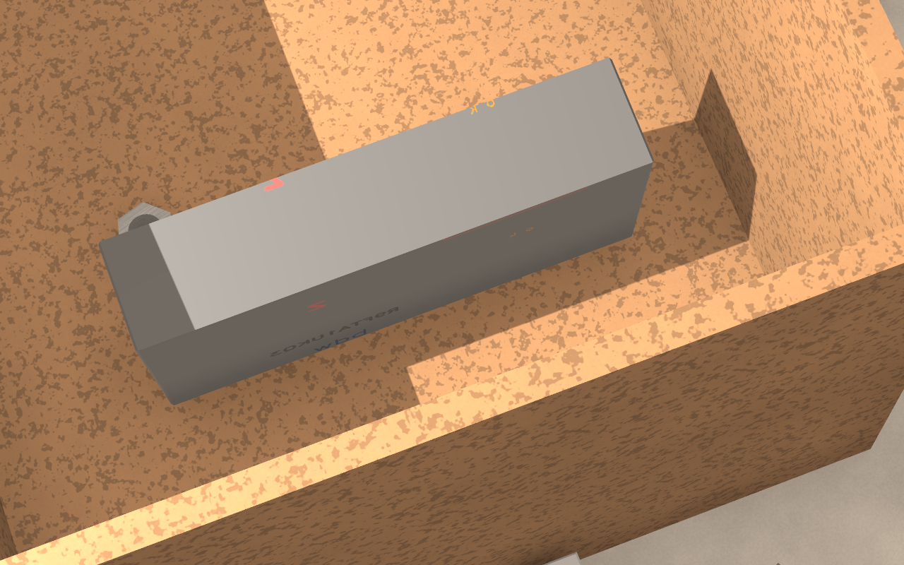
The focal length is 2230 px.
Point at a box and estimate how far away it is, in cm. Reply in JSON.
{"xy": [381, 232], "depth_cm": 71.0}
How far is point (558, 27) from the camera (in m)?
0.832
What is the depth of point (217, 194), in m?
0.815
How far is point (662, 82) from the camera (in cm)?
82.3
